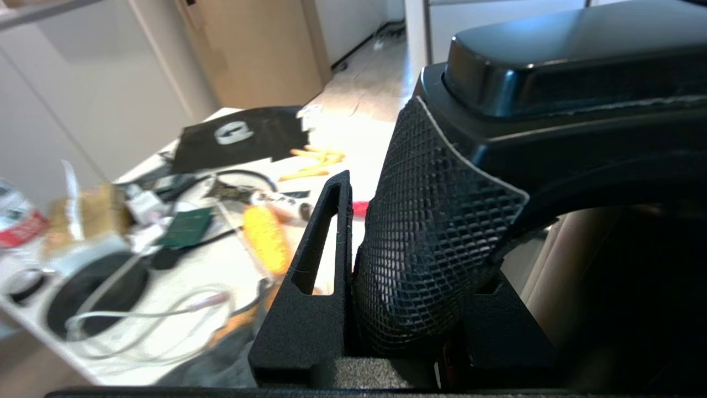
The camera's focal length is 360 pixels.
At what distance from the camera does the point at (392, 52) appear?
3.28 m

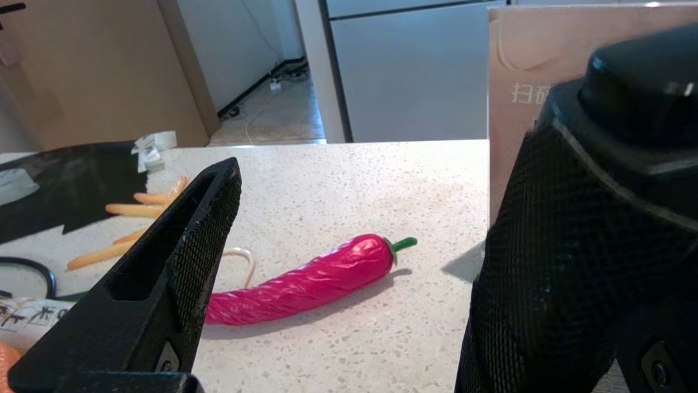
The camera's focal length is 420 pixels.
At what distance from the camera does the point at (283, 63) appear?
3.97 m

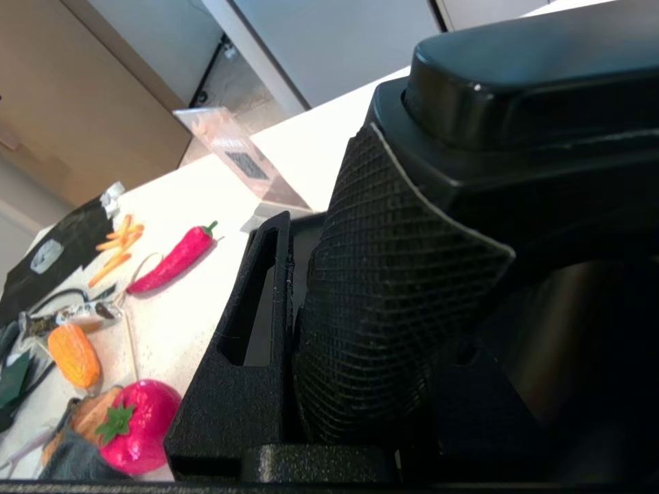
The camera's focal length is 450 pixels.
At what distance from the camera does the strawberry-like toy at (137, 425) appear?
0.37 m

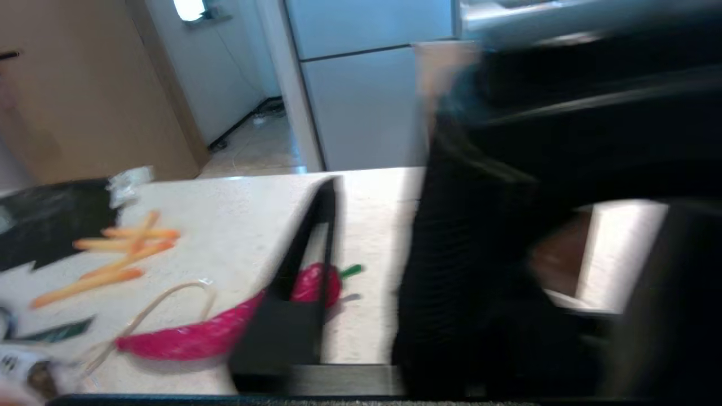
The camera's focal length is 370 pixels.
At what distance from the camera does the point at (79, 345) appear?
0.27 m

